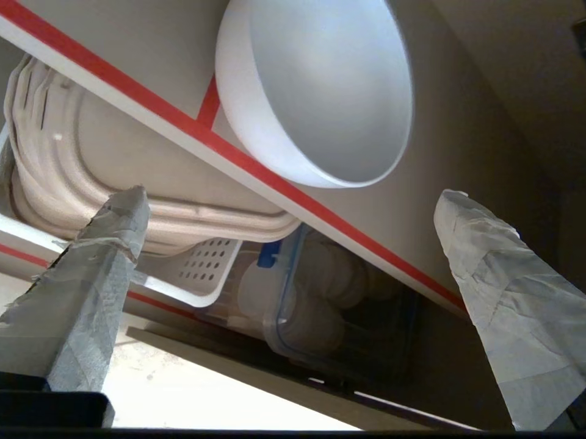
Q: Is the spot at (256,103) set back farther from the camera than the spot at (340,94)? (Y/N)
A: N
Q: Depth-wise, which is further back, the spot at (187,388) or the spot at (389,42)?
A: The spot at (187,388)
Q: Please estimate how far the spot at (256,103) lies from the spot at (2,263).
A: 45.3 cm
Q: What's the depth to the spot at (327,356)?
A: 54.3 cm
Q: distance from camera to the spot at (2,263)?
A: 44.1 cm
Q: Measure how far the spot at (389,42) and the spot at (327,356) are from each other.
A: 43.2 cm
